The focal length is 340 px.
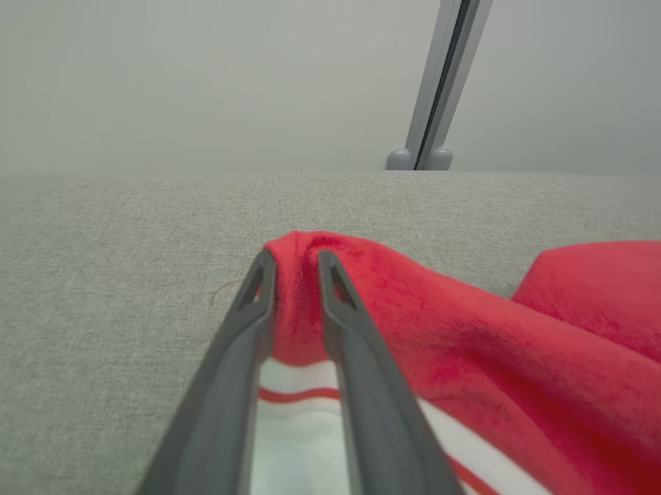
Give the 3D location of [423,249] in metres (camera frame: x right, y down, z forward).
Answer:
(0.057, 0.001, 0.212)

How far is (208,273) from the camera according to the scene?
0.186 meters

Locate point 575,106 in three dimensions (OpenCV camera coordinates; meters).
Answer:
(0.409, -0.236, 0.565)

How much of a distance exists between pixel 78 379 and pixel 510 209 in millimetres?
284

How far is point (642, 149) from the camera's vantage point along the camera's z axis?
630 mm

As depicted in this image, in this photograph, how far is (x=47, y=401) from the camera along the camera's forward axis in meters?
0.128

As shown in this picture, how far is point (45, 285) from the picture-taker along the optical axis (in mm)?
172

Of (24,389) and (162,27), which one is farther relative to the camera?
(162,27)

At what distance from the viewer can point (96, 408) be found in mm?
128

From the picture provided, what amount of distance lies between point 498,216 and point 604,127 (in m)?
0.537

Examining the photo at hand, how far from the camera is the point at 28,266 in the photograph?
18.3 centimetres

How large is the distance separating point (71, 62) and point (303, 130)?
345 millimetres

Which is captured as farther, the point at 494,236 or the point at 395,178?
the point at 395,178

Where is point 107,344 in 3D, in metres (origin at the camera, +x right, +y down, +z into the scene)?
(-0.103, 0.045, 0.148)

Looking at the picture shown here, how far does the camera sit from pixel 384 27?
17.83 inches

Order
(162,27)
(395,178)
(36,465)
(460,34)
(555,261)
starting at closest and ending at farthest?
(36,465)
(555,261)
(395,178)
(162,27)
(460,34)

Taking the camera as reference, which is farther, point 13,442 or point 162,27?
point 162,27

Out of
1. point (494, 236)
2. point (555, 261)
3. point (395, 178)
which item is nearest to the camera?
point (555, 261)

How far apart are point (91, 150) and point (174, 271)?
0.487 meters

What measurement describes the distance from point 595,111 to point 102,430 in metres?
0.765

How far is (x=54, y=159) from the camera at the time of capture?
52.1 centimetres

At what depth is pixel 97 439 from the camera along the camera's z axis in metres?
0.120

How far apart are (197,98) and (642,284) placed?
53.4cm
